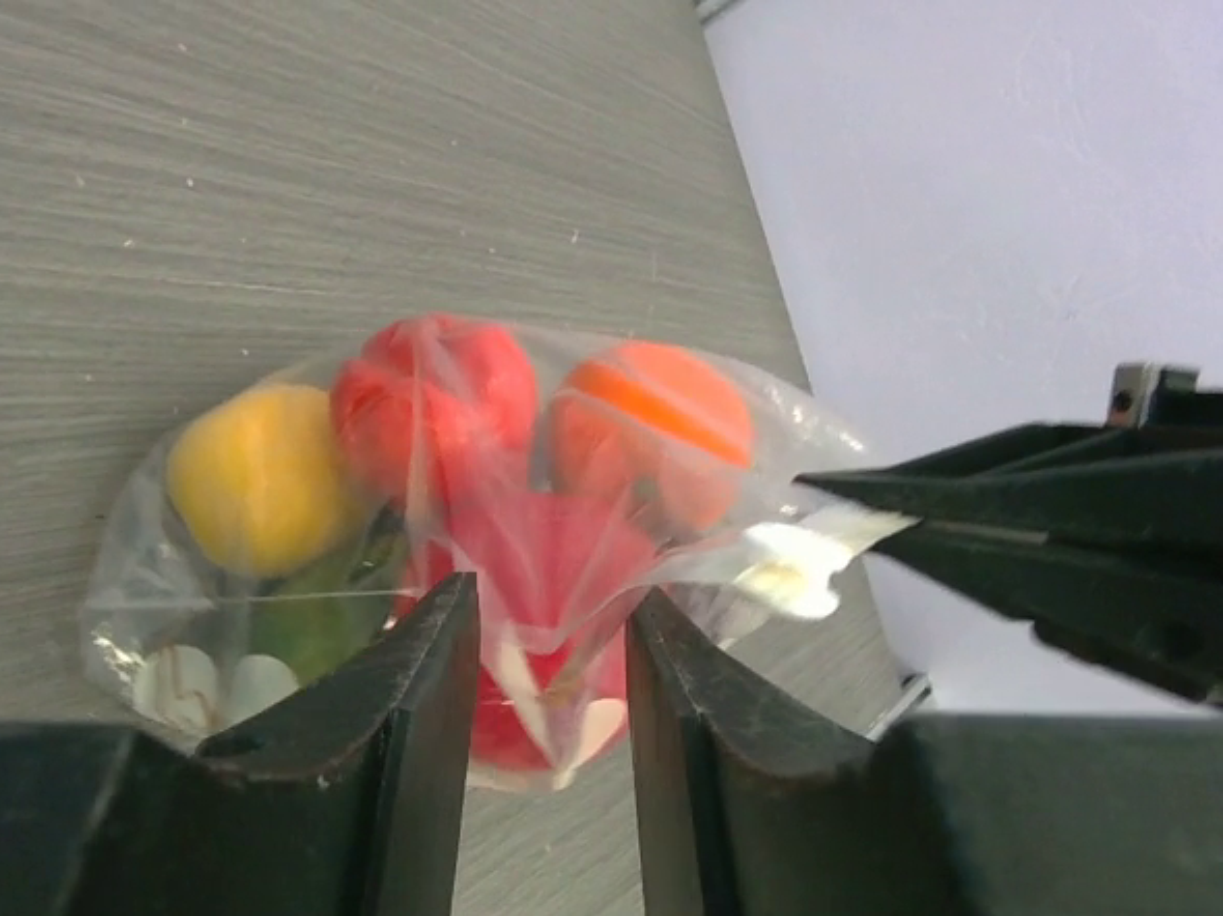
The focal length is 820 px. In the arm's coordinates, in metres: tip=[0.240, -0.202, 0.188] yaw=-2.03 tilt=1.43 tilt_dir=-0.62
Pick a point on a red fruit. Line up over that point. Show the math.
Red fruit: pixel (432, 405)
Going straight down, the gripper lands at: (174, 709)
Error right in the image: about 0.011 m
Error up in the image: about 0.072 m
Image right, in the arm's axes = (cos(yaw), sin(yaw)) = (cos(-2.03), sin(-2.03)) = (-0.443, -0.896)
Image up, in the arm's axes = (-sin(yaw), cos(yaw)) = (0.896, -0.443)
Move = error right * image right + error up * image up = 0.011 * (-0.443, -0.896) + 0.072 * (0.896, -0.443) = (0.060, -0.042) m
New position = tip + move = (0.240, -0.202) + (0.060, -0.042) = (0.300, -0.244) m
Distance to move = sqrt(0.060^2 + (-0.042)^2) = 0.073 m
Lined up before the move (within 0.02 m)? 0.073 >= 0.02, so no
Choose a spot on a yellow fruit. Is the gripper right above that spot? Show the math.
Yellow fruit: pixel (262, 496)
Going straight down, the gripper lands at: (174, 709)
Error right in the image: about -0.005 m (measured parallel to the ground, though from here the point appears right of the landing spot)
Error up in the image: about 0.055 m
Image right, in the arm's axes = (cos(yaw), sin(yaw)) = (cos(-2.03), sin(-2.03)) = (-0.443, -0.896)
Image up, in the arm's axes = (-sin(yaw), cos(yaw)) = (0.896, -0.443)
Move = error right * image right + error up * image up = -0.005 * (-0.443, -0.896) + 0.055 * (0.896, -0.443) = (0.051, -0.020) m
New position = tip + move = (0.240, -0.202) + (0.051, -0.020) = (0.291, -0.222) m
Distance to move = sqrt(0.051^2 + (-0.020)^2) = 0.055 m
Lined up (within 0.02 m)? 0.055 >= 0.02, so no
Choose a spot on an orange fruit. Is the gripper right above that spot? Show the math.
Orange fruit: pixel (649, 425)
Going straight down, the gripper lands at: (174, 709)
Error right in the image: about 0.040 m
Error up in the image: about 0.057 m
Image right, in the arm's axes = (cos(yaw), sin(yaw)) = (cos(-2.03), sin(-2.03)) = (-0.443, -0.896)
Image up, in the arm's axes = (-sin(yaw), cos(yaw)) = (0.896, -0.443)
Move = error right * image right + error up * image up = 0.040 * (-0.443, -0.896) + 0.057 * (0.896, -0.443) = (0.033, -0.061) m
New position = tip + move = (0.240, -0.202) + (0.033, -0.061) = (0.273, -0.263) m
Distance to move = sqrt(0.033^2 + (-0.061)^2) = 0.069 m
Lined up (within 0.02 m)? 0.069 >= 0.02, so no
